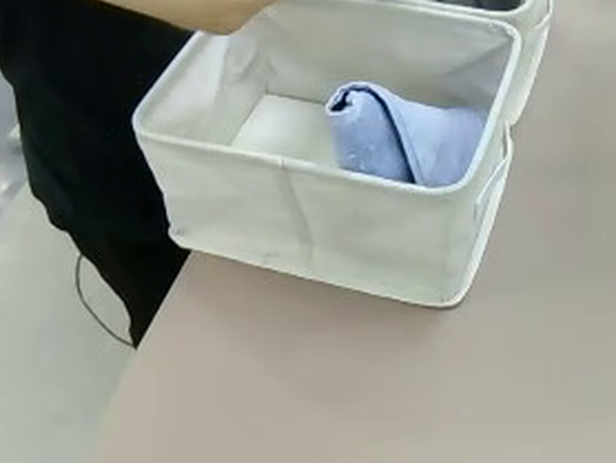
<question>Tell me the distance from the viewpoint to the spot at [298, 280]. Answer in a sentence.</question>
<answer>The spot at [298, 280] is at a depth of 69.3 centimeters.</answer>
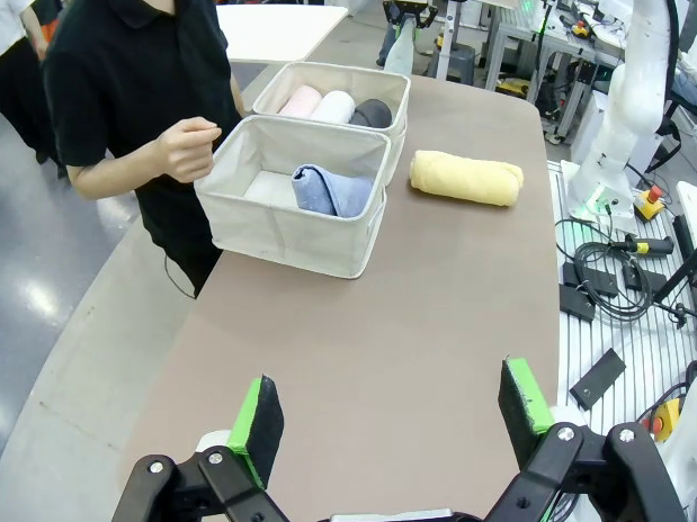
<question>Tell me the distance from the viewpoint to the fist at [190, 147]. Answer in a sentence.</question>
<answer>The fist at [190, 147] is at a depth of 51.7 centimeters.</answer>
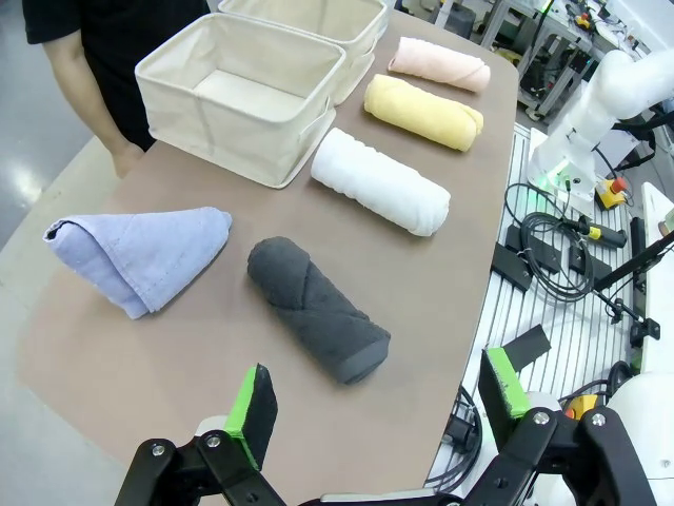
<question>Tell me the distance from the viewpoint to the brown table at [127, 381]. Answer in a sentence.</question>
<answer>The brown table at [127, 381] is at a depth of 42.3 centimeters.</answer>
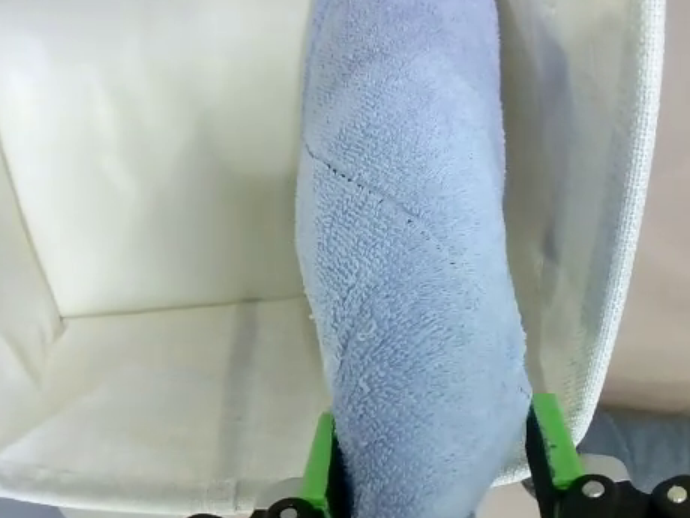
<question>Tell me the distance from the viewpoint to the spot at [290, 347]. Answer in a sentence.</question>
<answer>The spot at [290, 347] is at a depth of 26.9 centimeters.</answer>
